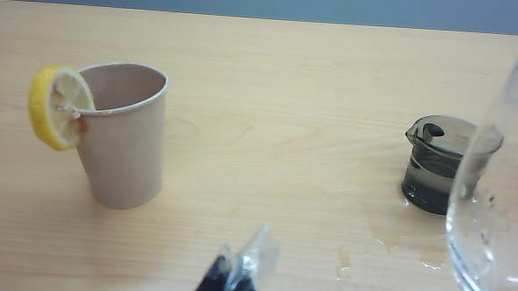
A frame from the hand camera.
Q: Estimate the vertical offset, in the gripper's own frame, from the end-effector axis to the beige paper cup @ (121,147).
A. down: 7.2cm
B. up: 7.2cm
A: A
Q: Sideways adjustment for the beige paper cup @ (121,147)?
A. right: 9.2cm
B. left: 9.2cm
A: B
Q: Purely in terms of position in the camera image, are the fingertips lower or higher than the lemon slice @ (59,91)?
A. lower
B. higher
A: A
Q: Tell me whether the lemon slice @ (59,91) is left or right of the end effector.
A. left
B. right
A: A
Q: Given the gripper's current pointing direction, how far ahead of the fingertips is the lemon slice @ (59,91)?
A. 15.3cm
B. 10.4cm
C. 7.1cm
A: A
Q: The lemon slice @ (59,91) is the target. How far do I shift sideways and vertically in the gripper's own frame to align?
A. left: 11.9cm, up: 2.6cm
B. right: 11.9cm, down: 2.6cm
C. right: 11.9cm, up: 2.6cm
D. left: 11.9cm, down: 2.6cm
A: D
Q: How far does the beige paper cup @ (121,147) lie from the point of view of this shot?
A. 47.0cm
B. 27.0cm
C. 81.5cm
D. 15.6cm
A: B
